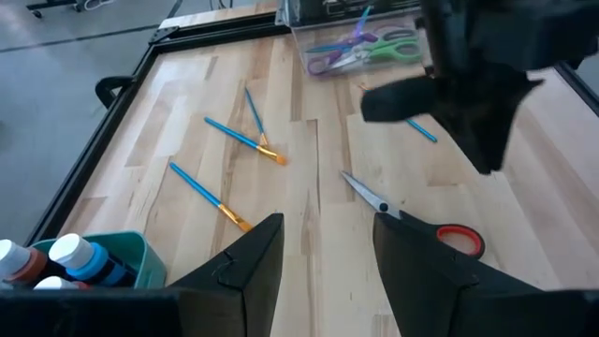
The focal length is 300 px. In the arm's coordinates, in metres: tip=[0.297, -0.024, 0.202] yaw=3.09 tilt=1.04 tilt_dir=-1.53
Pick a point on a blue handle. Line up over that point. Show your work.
Blue handle: at (175, 168)
Where the gripper would land: below the image
Error right in the image ≈ -0.238 m
Error up in the image ≈ 0.233 m
Image right, in the arm's axes = (cos(yaw), sin(yaw)) = (cos(3.09), sin(3.09)) = (-0.999, 0.052)
Image up, in the arm's axes = (-sin(yaw), cos(yaw)) = (-0.052, -0.999)
Move = error right × image right + error up × image up = -0.238 × (-0.999, 0.052) + 0.233 × (-0.052, -0.999) = (0.226, -0.245) m
New position = tip + move = (0.297, -0.024) + (0.226, -0.245) = (0.523, -0.269) m
Distance to move = √(0.226² + (-0.245)²) = 0.333 m
Lined up already (within 0.02 m)? 0.333 ≥ 0.02, so no
